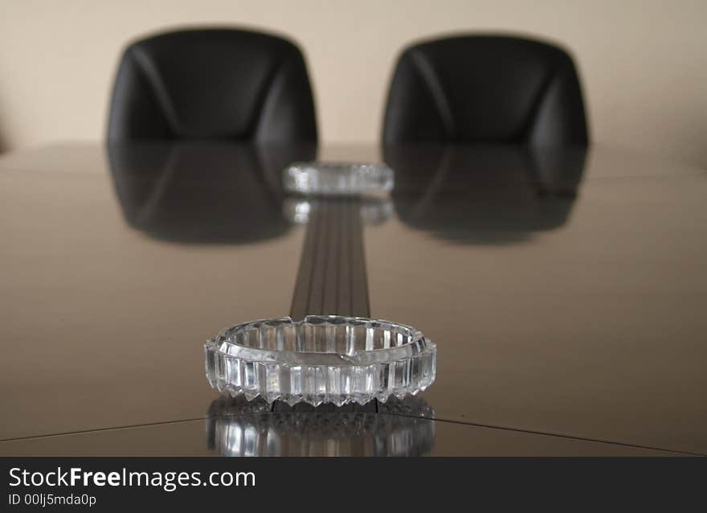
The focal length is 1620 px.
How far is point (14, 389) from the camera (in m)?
1.069
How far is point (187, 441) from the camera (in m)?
0.960
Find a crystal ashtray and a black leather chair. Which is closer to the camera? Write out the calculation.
Crystal ashtray: at (320, 360), depth: about 99.4 cm
Black leather chair: at (212, 88), depth: about 429.4 cm
Comparison: 99.4 < 429.4
Closer: crystal ashtray
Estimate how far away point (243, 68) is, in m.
4.330
